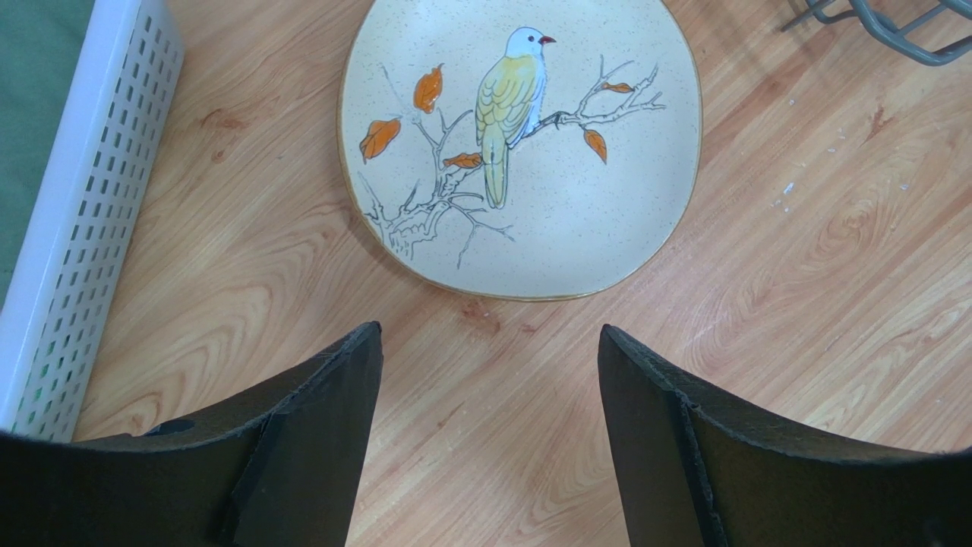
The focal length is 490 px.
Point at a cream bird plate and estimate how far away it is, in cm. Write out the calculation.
Position in the image: (521, 107)
Endpoints: (341, 149), (699, 149)
Span in the image = 699 − 341 = 358 px
True span ≈ 19.4 cm
Distance from the camera = focal length × true span ÷ span in the image = 490 × 19.4 ÷ 358 = 26.6 cm
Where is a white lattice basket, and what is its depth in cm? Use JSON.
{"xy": [48, 283], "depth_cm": 17.3}
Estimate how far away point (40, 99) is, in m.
0.207
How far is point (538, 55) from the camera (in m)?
0.281
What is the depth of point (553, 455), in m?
0.297
